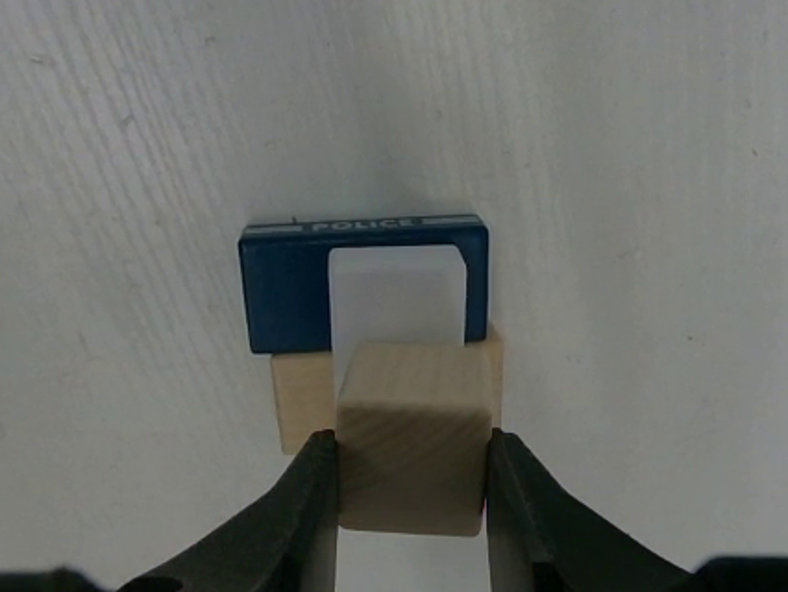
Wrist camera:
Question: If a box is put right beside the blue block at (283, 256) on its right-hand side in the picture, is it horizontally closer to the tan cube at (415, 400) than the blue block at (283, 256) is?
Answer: yes

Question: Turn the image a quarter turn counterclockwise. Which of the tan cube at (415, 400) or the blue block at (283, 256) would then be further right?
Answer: the tan cube

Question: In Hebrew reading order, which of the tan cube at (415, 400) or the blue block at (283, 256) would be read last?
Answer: the blue block

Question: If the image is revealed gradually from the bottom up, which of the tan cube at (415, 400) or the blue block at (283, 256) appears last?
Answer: the blue block

